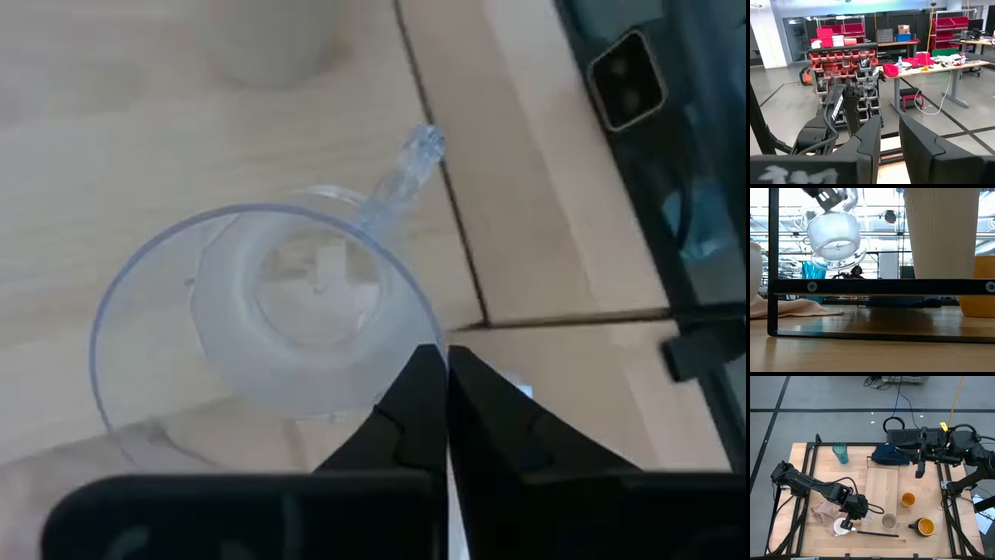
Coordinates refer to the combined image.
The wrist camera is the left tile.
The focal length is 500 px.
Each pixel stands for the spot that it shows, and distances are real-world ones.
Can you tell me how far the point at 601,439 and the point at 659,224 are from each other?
5.18 inches

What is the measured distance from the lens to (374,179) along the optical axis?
0.738ft

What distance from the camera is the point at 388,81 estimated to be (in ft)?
0.754

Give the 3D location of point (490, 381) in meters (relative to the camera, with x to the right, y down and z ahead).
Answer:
(0.020, 0.017, 0.085)

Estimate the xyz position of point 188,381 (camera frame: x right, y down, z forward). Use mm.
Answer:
(-73, 41, 204)

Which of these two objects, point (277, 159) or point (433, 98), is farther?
point (433, 98)

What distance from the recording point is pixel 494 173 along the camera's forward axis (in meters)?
0.280

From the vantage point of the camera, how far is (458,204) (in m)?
0.275

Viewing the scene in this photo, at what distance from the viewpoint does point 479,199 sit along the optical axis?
277 mm

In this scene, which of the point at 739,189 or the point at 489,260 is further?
the point at 489,260

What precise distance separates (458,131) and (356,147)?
0.081 meters

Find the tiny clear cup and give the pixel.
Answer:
(270, 318)

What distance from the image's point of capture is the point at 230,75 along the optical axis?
0.219m

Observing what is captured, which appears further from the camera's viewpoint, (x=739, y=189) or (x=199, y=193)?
(x=199, y=193)

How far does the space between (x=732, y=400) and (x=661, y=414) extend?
0.049m

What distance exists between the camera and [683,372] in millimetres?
280

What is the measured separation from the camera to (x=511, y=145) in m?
0.284

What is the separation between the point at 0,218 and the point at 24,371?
0.194ft
